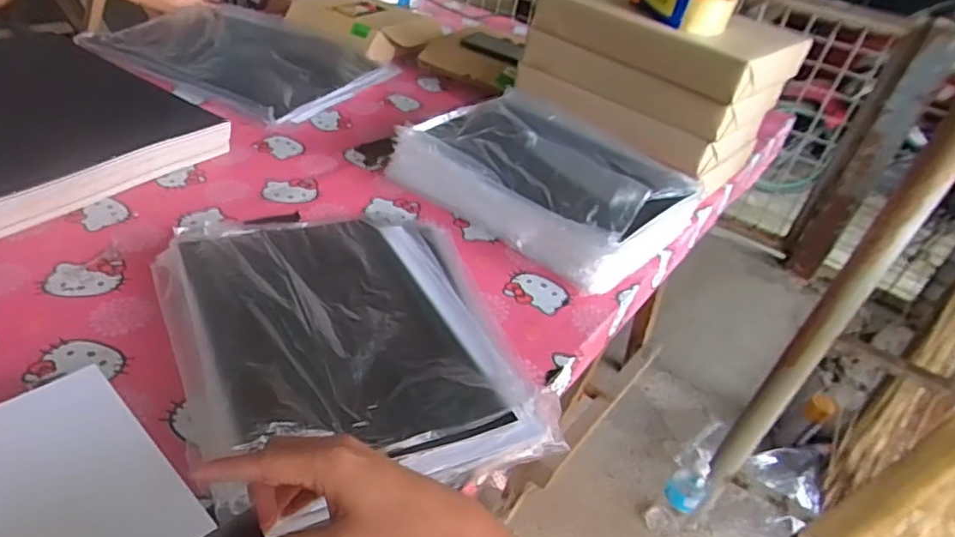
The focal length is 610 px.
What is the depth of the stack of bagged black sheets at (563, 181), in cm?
94.3
